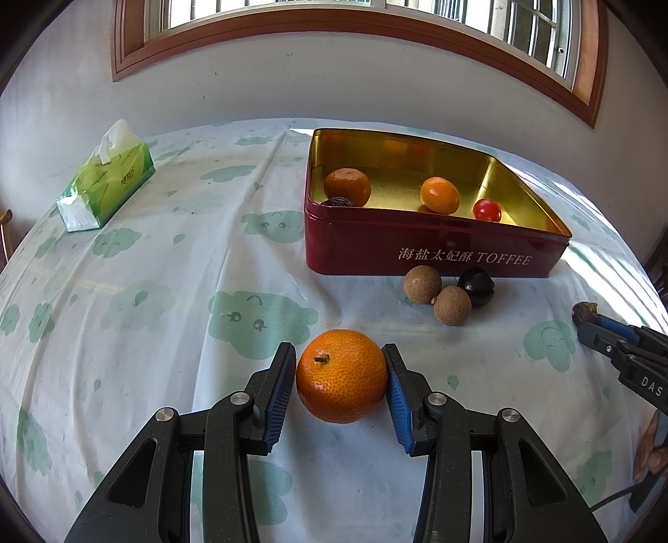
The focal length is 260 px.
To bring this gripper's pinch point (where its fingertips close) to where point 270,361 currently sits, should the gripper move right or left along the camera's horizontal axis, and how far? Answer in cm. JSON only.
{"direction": "left", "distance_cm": 3.4}

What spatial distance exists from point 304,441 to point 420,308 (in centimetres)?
10.4

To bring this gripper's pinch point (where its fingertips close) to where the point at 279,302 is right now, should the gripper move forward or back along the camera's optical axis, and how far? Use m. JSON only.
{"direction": "forward", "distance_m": 0.022}

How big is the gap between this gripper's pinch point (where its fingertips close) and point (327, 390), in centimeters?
4.0

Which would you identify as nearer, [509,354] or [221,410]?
[221,410]

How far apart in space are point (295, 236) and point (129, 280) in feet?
0.46

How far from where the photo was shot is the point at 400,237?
14.8 cm

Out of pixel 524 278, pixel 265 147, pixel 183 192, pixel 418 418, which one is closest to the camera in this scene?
pixel 418 418

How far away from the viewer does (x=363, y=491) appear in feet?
0.28

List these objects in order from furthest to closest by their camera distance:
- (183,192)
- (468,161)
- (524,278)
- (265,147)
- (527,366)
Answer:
(265,147)
(468,161)
(183,192)
(524,278)
(527,366)

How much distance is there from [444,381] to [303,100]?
647 mm

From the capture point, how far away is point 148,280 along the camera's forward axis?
0.510 feet

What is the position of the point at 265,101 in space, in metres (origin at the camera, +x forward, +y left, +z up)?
(0.508, 0.173, 0.451)

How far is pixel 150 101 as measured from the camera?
0.45m

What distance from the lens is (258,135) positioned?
37.1 centimetres

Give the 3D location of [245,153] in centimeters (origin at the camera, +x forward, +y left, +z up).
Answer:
(31.4, 12.6, 18.2)

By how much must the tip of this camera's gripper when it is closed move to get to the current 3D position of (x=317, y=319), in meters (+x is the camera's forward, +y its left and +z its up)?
(0.016, 0.009, 0.013)

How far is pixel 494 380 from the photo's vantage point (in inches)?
4.82

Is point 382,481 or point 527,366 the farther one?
point 527,366

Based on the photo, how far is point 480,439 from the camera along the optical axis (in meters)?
0.06

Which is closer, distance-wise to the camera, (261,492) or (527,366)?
(261,492)

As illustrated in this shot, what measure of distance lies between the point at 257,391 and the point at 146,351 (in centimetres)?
9.5

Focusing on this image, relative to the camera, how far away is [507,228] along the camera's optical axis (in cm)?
14.2

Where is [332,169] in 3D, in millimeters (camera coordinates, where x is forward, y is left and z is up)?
(275, 2, 130)

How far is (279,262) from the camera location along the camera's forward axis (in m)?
0.17

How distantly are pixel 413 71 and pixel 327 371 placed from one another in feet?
2.19

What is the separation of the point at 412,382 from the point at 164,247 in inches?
8.11
